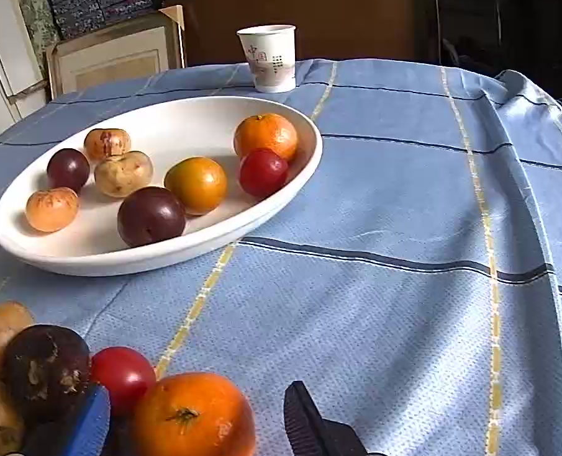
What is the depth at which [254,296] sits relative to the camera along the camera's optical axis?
0.653 ft

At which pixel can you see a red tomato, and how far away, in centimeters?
(123, 378), 13.5 centimeters

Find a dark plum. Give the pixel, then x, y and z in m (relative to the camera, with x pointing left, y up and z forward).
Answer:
(47, 373), at (0.087, -0.053, 0.116)

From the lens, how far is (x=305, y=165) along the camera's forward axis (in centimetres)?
23.6

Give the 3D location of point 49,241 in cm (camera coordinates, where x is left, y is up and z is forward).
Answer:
(16.3, -0.5, 23.7)

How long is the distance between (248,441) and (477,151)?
31.9 centimetres

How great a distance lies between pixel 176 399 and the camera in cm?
11.5

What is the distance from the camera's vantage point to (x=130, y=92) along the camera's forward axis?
58.1 centimetres

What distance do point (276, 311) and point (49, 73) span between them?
168.3 cm

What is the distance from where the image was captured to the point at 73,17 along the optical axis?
1.348m

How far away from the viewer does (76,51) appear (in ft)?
4.261

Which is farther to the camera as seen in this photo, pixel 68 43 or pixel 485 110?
pixel 68 43

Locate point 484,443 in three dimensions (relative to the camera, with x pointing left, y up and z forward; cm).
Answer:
(-9.1, -8.2, 12.5)

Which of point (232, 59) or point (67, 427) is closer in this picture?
point (67, 427)

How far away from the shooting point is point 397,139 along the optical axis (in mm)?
342

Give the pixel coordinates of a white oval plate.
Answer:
[289,179]

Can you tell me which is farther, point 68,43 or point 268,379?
point 68,43

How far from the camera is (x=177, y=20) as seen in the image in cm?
118.9

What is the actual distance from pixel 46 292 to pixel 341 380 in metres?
0.190

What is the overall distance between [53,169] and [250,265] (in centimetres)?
19.6
